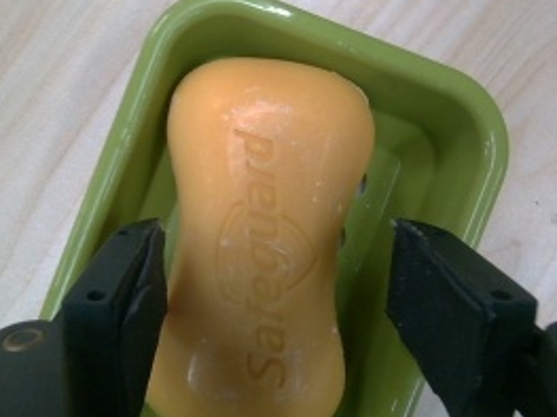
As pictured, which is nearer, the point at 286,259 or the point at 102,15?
the point at 286,259

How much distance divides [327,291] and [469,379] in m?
0.039

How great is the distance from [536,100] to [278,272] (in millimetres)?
109

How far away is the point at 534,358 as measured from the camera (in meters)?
0.070

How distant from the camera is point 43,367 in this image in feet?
0.184

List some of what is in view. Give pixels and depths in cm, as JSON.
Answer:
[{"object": "green soap dish", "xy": [462, 130], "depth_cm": 11.9}]

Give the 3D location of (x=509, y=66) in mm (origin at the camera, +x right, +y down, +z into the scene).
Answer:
(72, -45, 154)

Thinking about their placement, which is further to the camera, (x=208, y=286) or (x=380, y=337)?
(x=380, y=337)

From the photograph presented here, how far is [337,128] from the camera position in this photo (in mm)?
105

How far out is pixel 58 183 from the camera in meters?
0.137

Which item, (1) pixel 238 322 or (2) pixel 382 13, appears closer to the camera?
(1) pixel 238 322

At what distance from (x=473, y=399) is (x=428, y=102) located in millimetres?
74

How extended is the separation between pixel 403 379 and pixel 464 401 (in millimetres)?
39

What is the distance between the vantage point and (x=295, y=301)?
10.1cm

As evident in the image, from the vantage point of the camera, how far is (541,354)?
69 mm

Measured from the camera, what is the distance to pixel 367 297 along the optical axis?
0.438 ft

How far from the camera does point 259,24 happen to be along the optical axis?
0.374ft

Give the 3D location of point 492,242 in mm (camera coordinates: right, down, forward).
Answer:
(67, 11, 151)
